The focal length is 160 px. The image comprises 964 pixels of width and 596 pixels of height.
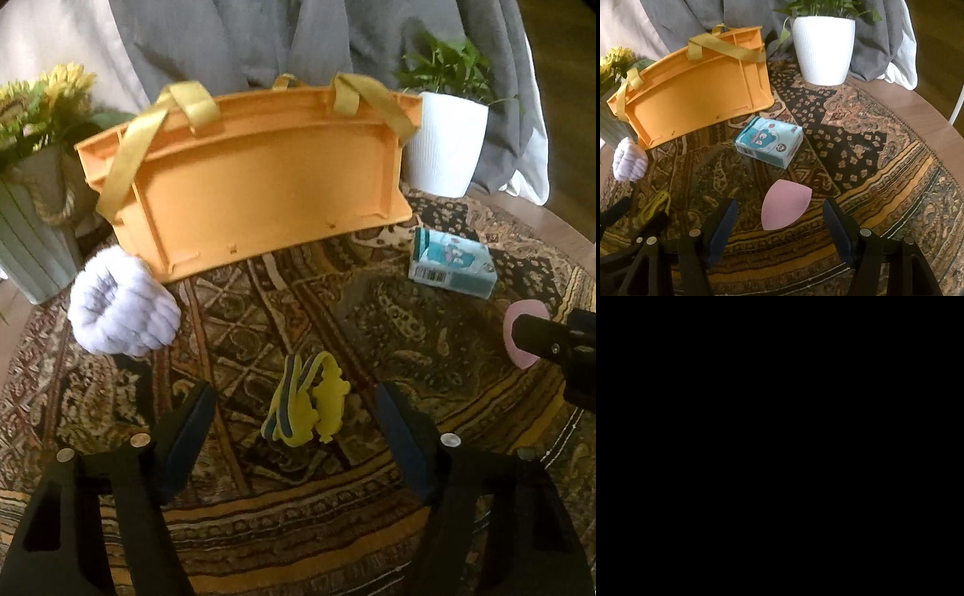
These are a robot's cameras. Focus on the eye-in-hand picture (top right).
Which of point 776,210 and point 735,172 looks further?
point 735,172

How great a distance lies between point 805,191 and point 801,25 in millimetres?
288

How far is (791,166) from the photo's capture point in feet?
0.619

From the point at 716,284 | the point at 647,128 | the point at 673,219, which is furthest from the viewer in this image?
the point at 647,128

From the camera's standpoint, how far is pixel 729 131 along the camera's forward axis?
9.75 inches

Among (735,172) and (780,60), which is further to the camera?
(780,60)

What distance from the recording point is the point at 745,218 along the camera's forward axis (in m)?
0.148

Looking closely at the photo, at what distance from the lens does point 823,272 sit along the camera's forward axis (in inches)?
4.11

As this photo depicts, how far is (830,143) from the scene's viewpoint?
0.208 m

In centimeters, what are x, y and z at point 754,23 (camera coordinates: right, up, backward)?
(-6.6, 31.0, -30.8)

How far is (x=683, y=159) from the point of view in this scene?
0.218m

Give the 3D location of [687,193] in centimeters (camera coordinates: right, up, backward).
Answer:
(-12.0, -5.6, -17.4)

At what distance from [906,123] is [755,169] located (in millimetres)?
270

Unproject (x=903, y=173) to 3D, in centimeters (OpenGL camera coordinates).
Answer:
(15.4, -3.0, -15.9)

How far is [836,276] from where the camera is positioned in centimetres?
10.0

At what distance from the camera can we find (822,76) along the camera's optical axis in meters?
0.315

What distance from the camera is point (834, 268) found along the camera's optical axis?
0.347ft

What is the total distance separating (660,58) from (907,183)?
24.34 inches

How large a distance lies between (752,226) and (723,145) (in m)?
0.130

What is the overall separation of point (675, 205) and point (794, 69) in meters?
0.411

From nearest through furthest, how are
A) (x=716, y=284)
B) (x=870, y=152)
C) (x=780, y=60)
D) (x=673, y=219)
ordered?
(x=716, y=284) → (x=673, y=219) → (x=870, y=152) → (x=780, y=60)

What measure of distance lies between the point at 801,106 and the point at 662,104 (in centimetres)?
24.0

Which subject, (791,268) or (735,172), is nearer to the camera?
(791,268)
